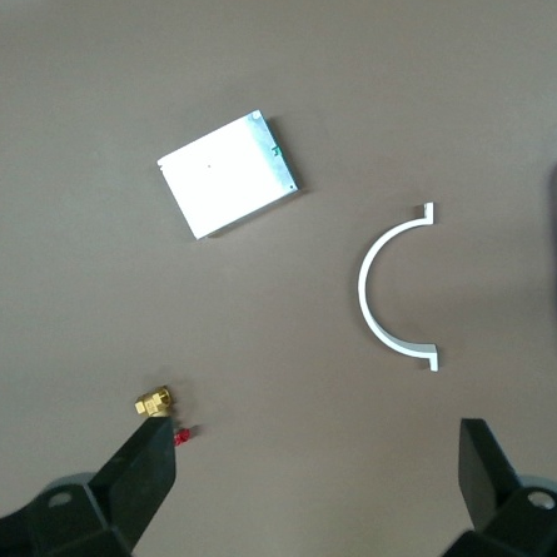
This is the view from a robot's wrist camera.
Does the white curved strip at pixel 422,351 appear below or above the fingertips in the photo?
above
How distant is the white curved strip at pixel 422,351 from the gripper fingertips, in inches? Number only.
16.8
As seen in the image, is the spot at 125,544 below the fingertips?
yes
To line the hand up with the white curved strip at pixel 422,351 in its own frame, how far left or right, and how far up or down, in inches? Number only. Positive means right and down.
[3.9, 3.1]
